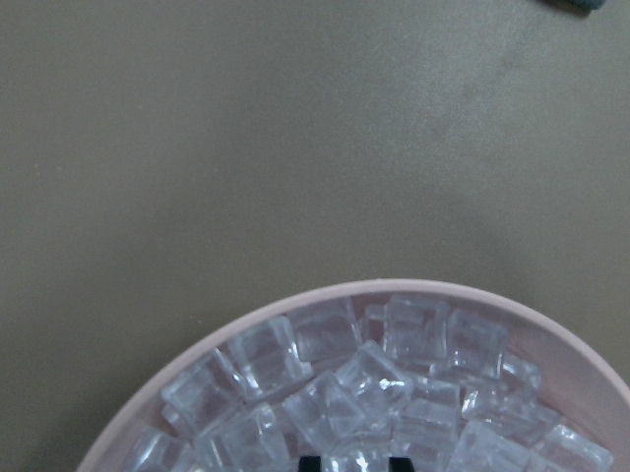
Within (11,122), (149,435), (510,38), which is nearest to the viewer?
(149,435)

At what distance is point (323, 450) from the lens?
16.7 centimetres

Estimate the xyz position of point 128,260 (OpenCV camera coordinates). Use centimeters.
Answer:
(-8.9, 1.2, 21.6)

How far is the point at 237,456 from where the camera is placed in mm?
166

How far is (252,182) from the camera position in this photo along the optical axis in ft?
0.733

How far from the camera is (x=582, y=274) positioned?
0.816 ft

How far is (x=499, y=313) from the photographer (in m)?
0.184

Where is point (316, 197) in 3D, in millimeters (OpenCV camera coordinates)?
(0, -19, 228)

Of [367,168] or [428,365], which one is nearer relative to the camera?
[428,365]

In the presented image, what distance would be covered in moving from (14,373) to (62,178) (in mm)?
93

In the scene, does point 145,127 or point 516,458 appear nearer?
point 516,458

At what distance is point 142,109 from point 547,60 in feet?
0.694

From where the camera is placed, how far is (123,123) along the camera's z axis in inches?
8.45

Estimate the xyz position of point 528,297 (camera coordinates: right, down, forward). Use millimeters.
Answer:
(114, 34, 244)

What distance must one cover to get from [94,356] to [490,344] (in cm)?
17.8

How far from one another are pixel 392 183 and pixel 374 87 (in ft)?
0.163

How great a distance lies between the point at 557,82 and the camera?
0.245m

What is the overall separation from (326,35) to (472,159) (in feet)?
0.323

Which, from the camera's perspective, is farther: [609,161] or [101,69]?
[609,161]

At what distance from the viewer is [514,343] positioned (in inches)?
7.15

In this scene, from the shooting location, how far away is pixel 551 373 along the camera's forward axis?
0.178m

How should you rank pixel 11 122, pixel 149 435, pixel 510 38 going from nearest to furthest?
pixel 149 435, pixel 11 122, pixel 510 38

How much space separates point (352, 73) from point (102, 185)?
13.3 cm
